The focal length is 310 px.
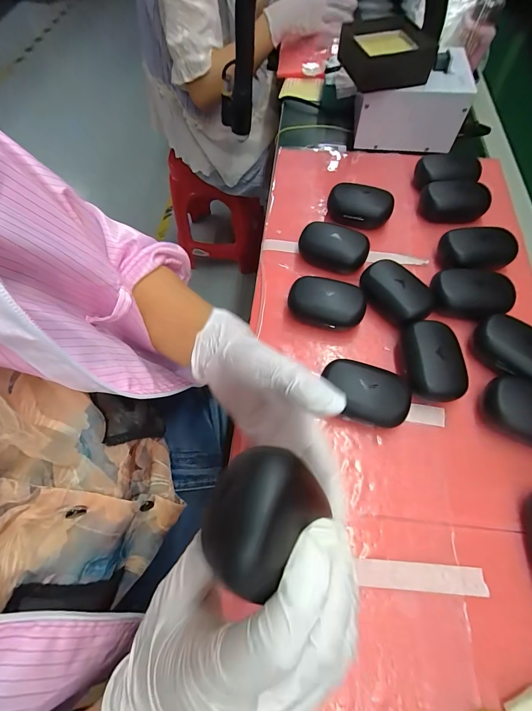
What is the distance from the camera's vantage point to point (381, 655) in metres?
0.23

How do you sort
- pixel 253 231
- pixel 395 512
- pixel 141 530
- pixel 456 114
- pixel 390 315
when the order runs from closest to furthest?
pixel 141 530 → pixel 395 512 → pixel 390 315 → pixel 456 114 → pixel 253 231

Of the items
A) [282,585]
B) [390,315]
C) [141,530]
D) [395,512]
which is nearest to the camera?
[282,585]

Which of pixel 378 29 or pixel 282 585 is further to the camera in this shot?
pixel 378 29

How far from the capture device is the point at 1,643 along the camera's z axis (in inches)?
6.08

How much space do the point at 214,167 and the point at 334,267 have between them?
71.7 centimetres

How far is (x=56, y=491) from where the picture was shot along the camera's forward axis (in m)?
0.17

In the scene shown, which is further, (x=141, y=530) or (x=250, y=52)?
(x=250, y=52)

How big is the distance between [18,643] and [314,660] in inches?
6.16

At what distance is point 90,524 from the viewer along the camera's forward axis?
7.62 inches

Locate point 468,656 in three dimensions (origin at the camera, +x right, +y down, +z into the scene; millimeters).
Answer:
(152, 225, 233)

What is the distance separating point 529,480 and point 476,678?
16.1cm

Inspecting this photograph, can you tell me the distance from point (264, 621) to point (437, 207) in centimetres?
48.3

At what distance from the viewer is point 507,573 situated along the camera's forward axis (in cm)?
25.5

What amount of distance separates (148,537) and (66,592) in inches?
2.95

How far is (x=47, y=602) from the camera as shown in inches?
6.88

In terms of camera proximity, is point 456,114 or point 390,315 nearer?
point 390,315

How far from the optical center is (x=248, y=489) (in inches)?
4.86

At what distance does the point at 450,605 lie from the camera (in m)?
0.25

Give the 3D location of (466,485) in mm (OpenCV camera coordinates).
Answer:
(187, 120, 289)

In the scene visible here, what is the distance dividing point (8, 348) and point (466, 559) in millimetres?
354

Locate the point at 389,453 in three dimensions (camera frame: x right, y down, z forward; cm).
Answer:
(11.9, 9.4, 30.0)

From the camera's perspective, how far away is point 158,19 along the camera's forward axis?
660mm
